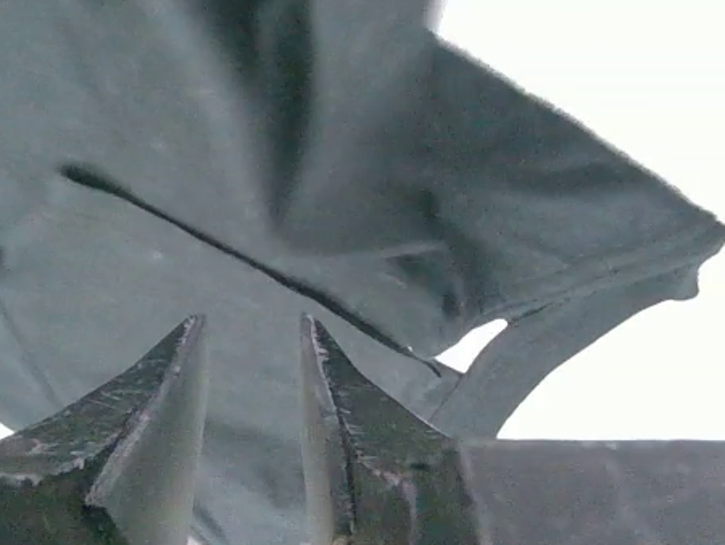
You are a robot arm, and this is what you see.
1. What's the left-right separation from the fingertips to the black cloth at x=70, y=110?
68 mm to the left
2. Would the hand remain short of the black cloth following a 50 mm forward move along its axis? Write 1 for yes and 0 for no.
1
